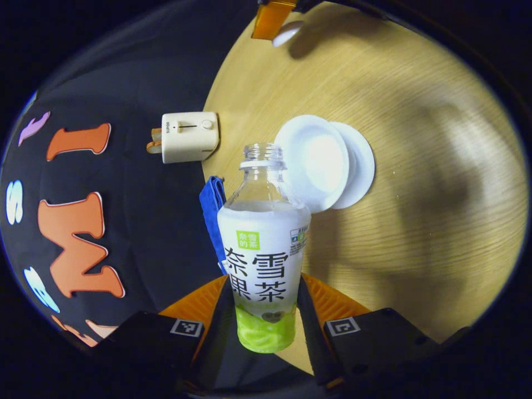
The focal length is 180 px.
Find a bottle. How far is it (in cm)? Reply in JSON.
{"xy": [263, 216], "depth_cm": 8.1}
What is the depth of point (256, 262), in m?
0.084
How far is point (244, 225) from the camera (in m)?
0.081
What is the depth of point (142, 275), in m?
0.387
